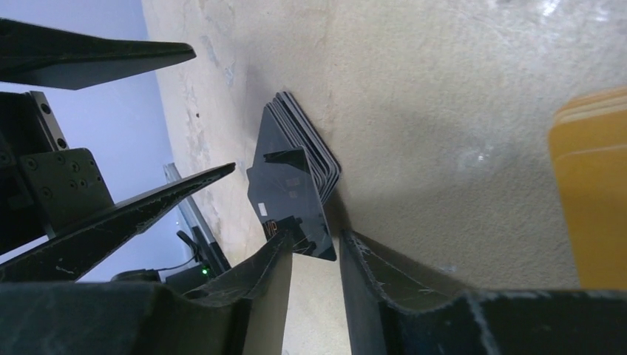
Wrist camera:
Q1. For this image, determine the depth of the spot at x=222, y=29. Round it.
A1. The depth of the spot at x=222, y=29 is 21 cm.

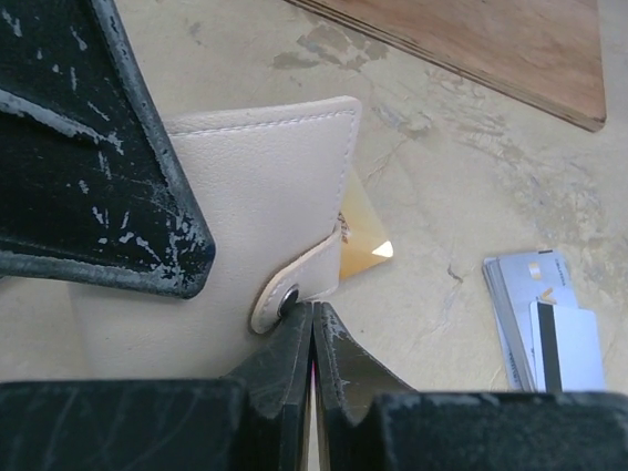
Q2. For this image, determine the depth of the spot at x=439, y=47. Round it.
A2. The depth of the spot at x=439, y=47 is 35 cm.

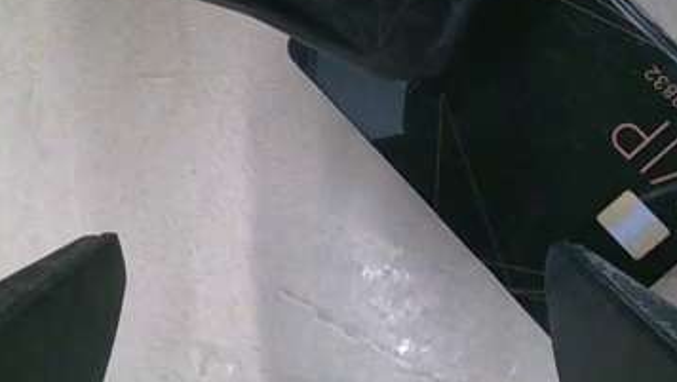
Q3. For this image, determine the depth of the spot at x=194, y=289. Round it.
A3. The depth of the spot at x=194, y=289 is 21 cm.

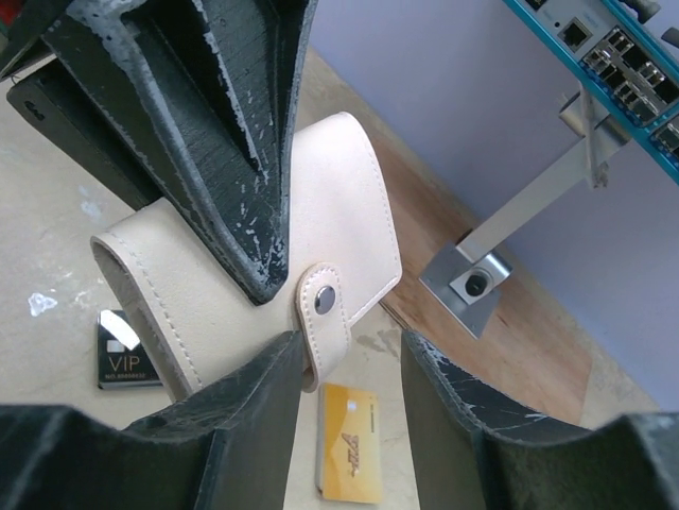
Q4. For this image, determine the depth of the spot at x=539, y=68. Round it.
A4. The depth of the spot at x=539, y=68 is 57 cm.

